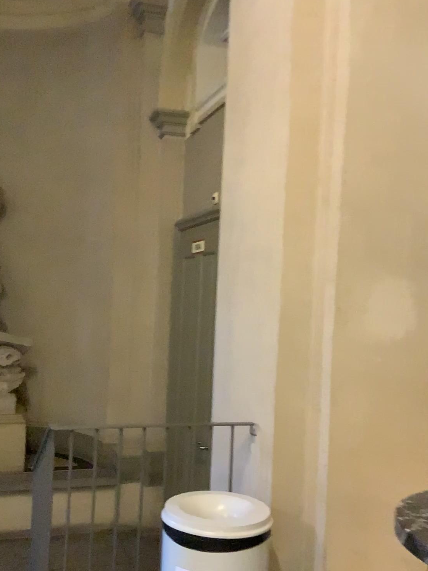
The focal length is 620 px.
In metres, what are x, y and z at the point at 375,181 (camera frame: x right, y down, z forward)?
(0.71, -0.46, 2.77)

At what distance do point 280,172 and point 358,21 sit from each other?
2.33ft

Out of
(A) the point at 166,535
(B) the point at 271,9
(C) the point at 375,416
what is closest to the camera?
(A) the point at 166,535

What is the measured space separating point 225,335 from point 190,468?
1683mm

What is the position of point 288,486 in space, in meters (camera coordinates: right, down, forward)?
(0.35, 0.93, 2.84)

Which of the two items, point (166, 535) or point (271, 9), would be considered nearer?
point (166, 535)

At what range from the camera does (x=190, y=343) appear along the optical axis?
4.73 m

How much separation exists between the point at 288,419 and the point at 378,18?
182 cm

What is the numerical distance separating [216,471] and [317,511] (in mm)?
731

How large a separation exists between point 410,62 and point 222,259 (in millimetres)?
1333

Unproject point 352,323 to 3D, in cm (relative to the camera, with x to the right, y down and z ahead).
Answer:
(61, 17, 273)

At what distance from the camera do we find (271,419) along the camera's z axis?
2884 millimetres

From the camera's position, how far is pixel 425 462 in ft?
9.45

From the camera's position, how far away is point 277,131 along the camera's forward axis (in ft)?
9.63

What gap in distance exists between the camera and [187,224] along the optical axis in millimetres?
4979

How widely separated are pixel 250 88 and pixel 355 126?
0.74 meters

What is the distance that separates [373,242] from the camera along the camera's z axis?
2763 mm

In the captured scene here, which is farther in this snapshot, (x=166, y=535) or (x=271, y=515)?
(x=271, y=515)

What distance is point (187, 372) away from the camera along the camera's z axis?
4762 mm

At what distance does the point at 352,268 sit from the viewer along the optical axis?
2.73 metres

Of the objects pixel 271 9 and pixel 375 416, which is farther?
pixel 271 9

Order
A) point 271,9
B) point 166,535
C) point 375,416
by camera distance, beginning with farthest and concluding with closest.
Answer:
1. point 271,9
2. point 375,416
3. point 166,535

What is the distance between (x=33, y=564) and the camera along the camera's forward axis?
3213mm
